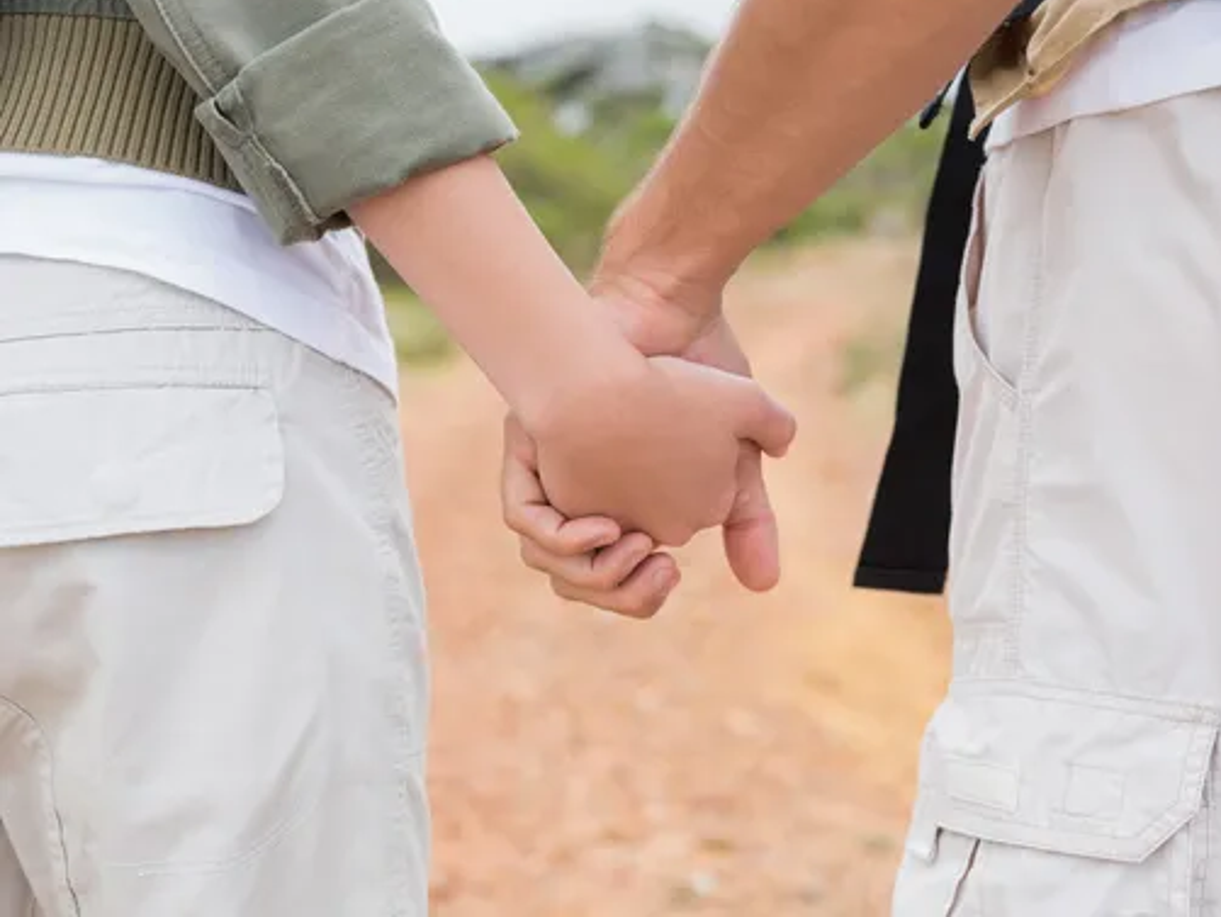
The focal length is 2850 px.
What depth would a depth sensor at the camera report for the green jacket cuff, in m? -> 1.30
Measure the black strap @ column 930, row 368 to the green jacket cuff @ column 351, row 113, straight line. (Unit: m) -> 0.39
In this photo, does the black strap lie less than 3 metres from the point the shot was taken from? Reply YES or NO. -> YES
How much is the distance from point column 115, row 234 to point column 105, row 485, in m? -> 0.12
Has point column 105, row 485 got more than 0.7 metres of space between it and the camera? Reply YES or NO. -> YES
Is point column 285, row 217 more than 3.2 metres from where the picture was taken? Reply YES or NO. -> NO
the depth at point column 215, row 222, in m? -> 1.32
